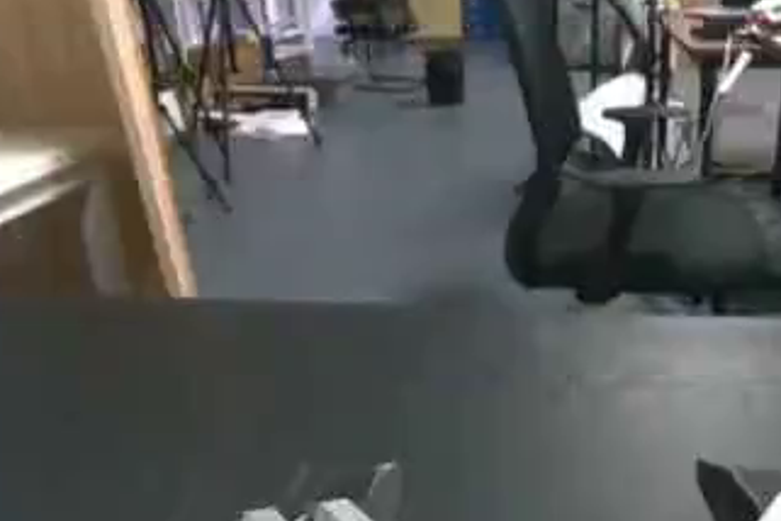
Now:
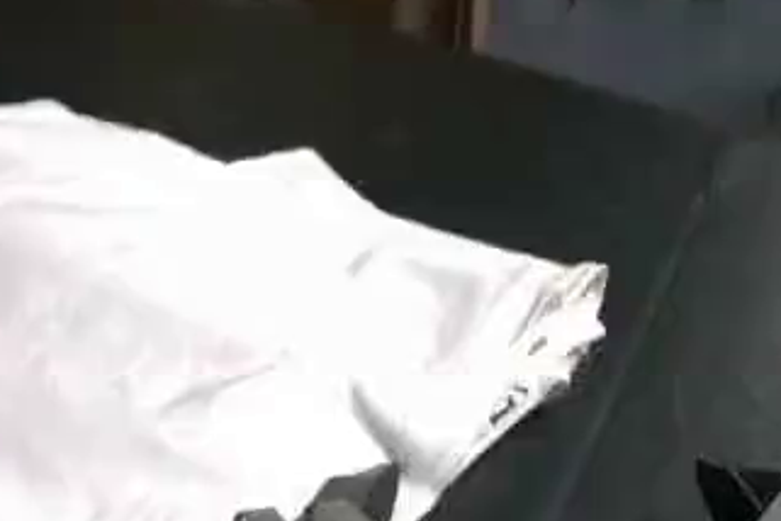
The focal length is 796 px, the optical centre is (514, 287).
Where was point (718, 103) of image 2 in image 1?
[471, 207]
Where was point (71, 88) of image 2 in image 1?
out of view
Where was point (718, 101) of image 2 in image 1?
[471, 204]
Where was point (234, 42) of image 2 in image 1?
out of view
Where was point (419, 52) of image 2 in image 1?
[21, 312]
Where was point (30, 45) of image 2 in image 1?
out of view
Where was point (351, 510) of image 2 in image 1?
on the gripper
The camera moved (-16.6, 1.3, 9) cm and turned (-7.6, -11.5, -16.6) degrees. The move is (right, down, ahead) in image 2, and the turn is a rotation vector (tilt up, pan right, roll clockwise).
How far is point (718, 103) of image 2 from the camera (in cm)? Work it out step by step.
Match in image 1: (471, 207)
Lens distortion: small
Corrected for the turn = (471, 207) rotated by (7.6, 11.5, 16.6) degrees = (672, 112)
Shift in x = 672 - 718 = -46 px
Pixels from centre = 672 - 514 = 158 px
Depth = (focal length · move right - pixels from centre · move ahead) / shift = (796 · (-16.6) - 158 · 9) / (-46) = (-13213.6 - 1422) / (-46) = -14635.6 / (-46) = 318.2 cm
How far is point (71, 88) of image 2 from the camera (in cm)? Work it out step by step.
Match in image 1: out of view, so can't triangulate
Depth by eye ≈ 43.7 cm
